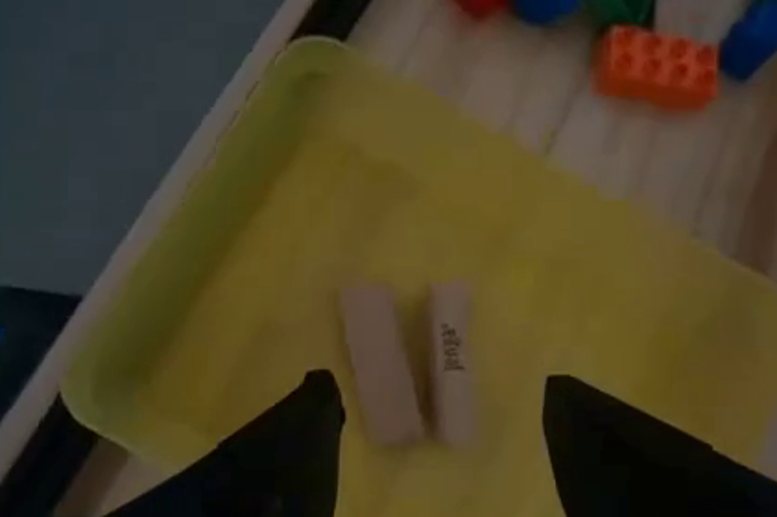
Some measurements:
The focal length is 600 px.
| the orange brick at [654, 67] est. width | 3.7 cm |
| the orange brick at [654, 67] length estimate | 6.9 cm |
